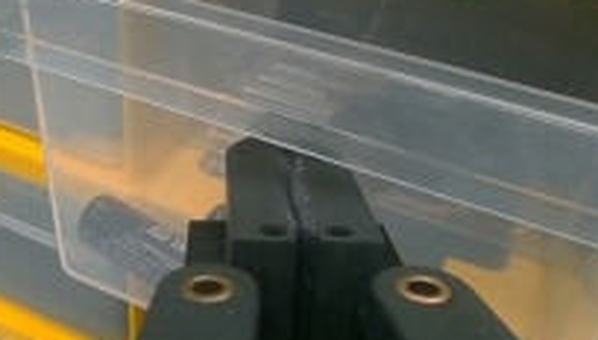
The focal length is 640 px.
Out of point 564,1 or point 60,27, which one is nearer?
point 60,27

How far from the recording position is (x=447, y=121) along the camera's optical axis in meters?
0.083

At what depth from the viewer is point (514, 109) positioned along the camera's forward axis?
0.079 metres

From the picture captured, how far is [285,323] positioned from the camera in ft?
0.277

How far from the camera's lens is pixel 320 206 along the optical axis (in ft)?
0.298

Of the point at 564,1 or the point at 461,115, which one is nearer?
the point at 461,115

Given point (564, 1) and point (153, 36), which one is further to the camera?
point (564, 1)

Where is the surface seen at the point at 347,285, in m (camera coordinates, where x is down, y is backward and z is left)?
(0.015, -0.084, -0.006)

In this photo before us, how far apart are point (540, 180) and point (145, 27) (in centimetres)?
5.7

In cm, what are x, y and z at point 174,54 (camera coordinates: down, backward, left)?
(-1.7, -9.1, 1.8)

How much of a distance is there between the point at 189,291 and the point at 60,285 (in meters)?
0.183

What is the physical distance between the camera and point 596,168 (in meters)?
0.078

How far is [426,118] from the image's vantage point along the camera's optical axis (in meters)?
0.084

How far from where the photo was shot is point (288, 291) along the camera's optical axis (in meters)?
0.084

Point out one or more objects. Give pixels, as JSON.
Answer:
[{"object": "pulled-out clear drawer", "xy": [370, 136]}, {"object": "dark cylinder", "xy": [124, 235]}]

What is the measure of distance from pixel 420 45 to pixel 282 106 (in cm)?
6.6

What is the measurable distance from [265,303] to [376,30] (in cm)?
8.4

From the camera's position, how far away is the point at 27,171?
0.191 meters
